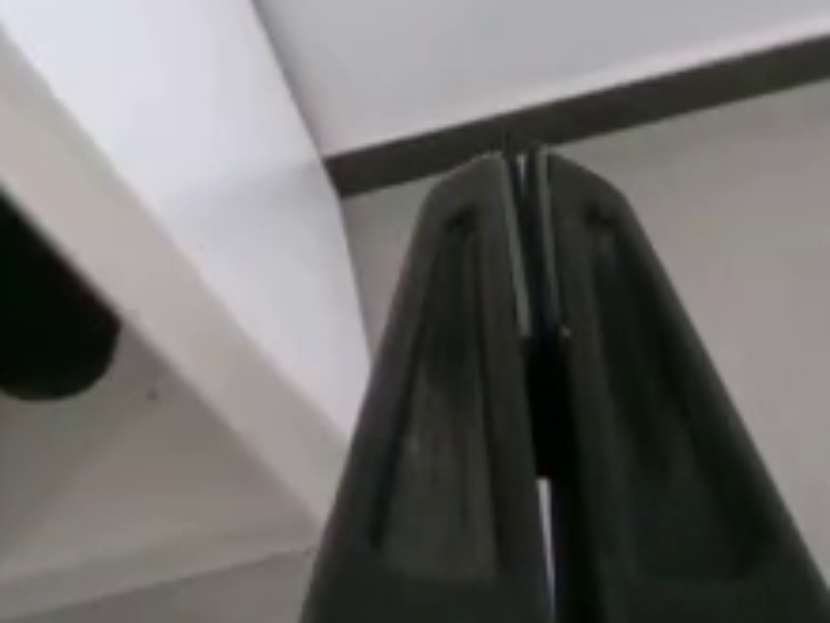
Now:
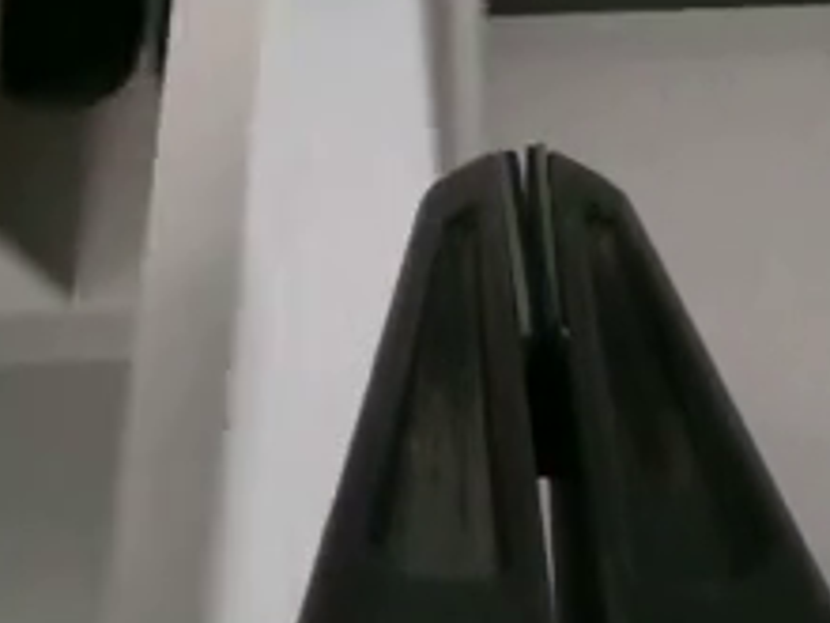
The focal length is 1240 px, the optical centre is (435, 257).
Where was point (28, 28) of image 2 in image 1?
out of view
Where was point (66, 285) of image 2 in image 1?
out of view
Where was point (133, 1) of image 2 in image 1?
out of view
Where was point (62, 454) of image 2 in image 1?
out of view
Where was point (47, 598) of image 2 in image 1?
out of view
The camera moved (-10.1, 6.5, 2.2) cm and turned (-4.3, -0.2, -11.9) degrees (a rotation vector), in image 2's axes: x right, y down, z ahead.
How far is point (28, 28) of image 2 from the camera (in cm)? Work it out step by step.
In image 1: out of view, so can't triangulate
Depth ~ 66.0 cm
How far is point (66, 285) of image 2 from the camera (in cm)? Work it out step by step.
In image 1: out of view, so can't triangulate
Depth ~ 89.6 cm
